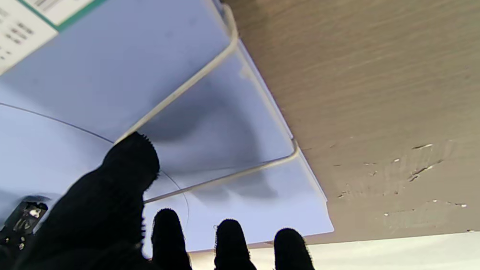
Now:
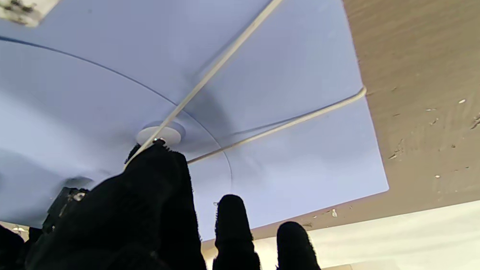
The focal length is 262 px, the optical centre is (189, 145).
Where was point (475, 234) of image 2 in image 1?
[422, 267]
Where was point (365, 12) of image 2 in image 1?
[295, 89]
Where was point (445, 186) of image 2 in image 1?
[395, 222]
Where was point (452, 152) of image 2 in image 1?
[396, 197]
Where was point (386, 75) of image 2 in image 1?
[323, 135]
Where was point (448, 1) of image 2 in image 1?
[369, 86]
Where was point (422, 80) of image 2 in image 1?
[357, 142]
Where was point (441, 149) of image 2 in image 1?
[385, 194]
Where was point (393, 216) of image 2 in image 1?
[350, 242]
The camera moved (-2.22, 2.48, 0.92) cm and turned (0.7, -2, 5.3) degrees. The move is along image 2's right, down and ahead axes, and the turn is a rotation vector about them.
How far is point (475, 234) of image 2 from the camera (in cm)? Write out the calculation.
Match in image 1: (422, 267)
Lens distortion: too large to triangulate
Depth by eye ≈ 30.9 cm
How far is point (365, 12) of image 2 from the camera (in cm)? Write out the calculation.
Match in image 1: (295, 89)
Lens distortion: small
Without the rotation = (295, 89) rotated by (-0.7, 2, -5.3) degrees = (300, 81)
Parallax in y = 81 - 12 = 69 px
Pixels from centre = 81 - 145 = -64 px
Depth = (focal length · move down - pixels from centre · move ahead) / parallax = (262 · 2.48 - (-64) · 0.92) / 69 = (649.76 - (-58.88)) / 69 = 708.64 / 69 = 10.3 cm
